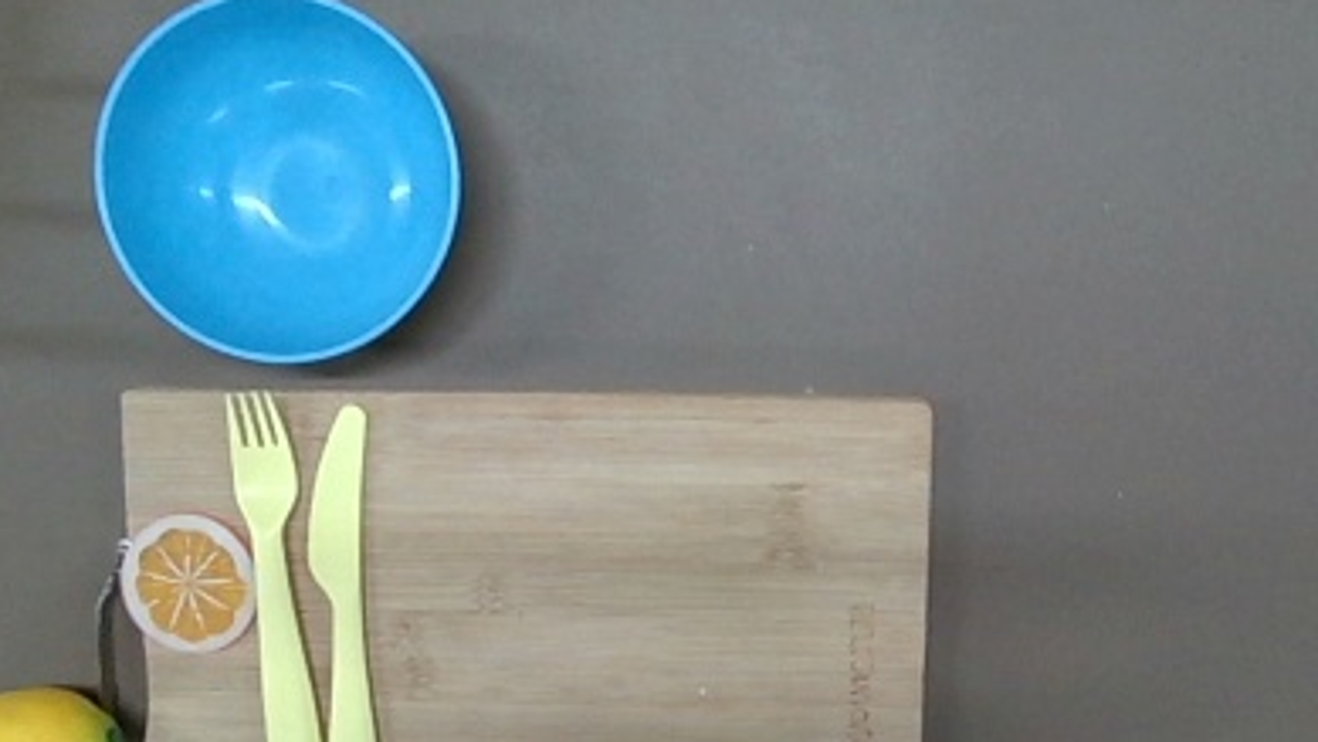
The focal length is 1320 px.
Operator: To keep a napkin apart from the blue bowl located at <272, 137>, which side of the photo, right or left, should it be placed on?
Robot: right
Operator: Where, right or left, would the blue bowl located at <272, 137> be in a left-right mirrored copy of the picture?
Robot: right
